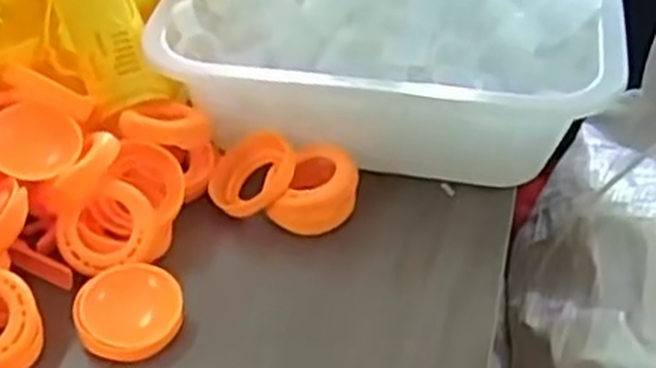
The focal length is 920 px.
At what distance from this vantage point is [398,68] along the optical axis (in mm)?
546

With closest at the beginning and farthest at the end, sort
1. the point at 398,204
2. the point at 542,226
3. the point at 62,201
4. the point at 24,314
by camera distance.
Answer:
1. the point at 24,314
2. the point at 62,201
3. the point at 398,204
4. the point at 542,226

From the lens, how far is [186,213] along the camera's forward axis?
0.569 meters

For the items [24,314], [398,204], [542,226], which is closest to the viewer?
[24,314]

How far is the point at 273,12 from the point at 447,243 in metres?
0.186

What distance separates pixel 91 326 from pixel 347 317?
0.143m

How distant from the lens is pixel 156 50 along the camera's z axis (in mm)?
575

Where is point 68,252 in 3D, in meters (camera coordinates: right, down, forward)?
(-0.149, 0.040, 0.520)

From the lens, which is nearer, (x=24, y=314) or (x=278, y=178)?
(x=24, y=314)

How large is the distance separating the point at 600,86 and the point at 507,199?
0.316 ft

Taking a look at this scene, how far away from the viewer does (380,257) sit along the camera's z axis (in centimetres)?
55.4

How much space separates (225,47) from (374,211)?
14.4 cm

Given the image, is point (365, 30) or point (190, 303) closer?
point (190, 303)

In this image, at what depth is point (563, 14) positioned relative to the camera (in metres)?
0.603

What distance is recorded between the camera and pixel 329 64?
554 millimetres

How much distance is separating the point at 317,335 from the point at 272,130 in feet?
0.463

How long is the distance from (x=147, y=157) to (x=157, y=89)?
61 mm

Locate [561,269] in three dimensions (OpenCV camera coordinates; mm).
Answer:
(154, 56, 624)

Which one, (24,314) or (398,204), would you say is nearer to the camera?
(24,314)

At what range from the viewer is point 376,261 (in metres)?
0.551

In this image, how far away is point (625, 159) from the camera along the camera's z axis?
0.700 metres

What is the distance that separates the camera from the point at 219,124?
59.4 cm

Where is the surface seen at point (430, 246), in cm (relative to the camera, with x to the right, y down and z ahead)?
(6.2, 3.8, 56.7)
